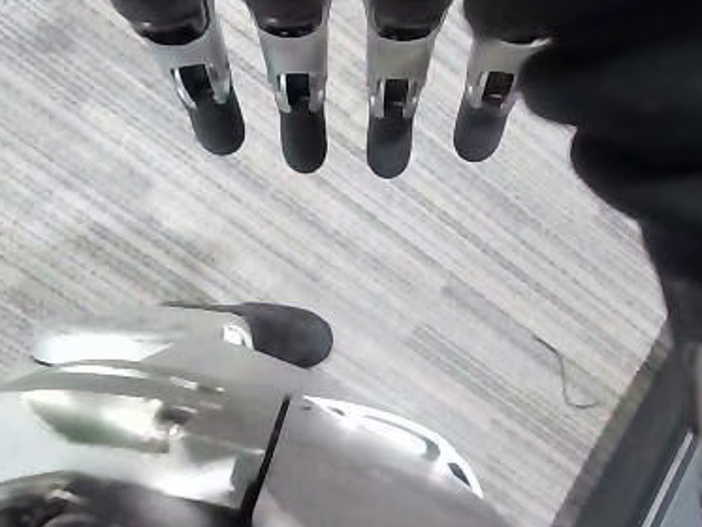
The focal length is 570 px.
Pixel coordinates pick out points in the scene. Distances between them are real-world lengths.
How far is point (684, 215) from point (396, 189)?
22.15 inches

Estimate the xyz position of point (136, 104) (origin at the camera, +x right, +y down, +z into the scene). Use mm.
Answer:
(-205, -152, 571)

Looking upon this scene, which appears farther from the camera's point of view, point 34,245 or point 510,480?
point 510,480

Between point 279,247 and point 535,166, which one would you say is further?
point 535,166

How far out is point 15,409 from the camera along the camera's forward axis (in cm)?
14.6

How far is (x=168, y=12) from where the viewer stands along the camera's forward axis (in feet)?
0.374

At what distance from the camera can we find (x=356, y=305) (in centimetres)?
60.2

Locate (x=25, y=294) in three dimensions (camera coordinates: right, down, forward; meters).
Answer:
(-0.297, 0.029, 0.536)

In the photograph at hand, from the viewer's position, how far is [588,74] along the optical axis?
0.201ft

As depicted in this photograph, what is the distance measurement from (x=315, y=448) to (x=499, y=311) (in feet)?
1.739

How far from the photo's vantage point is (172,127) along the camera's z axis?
1.890 feet

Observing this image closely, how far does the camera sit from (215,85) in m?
0.158

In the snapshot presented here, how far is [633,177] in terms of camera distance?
67 millimetres

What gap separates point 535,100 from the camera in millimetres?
73

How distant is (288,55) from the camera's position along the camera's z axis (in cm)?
15.2

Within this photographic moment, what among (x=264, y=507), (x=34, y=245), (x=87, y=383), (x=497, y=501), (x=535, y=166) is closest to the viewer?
(x=264, y=507)

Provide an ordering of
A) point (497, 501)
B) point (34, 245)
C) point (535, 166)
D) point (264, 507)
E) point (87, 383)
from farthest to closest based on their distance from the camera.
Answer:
point (535, 166) → point (497, 501) → point (34, 245) → point (87, 383) → point (264, 507)

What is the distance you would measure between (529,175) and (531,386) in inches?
9.41

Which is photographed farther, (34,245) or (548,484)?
(548,484)

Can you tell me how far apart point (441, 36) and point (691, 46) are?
0.640m

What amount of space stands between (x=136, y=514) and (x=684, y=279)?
0.092 m

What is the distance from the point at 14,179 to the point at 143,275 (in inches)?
5.57

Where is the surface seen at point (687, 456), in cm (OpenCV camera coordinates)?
(31.8, 18.2, 52.4)
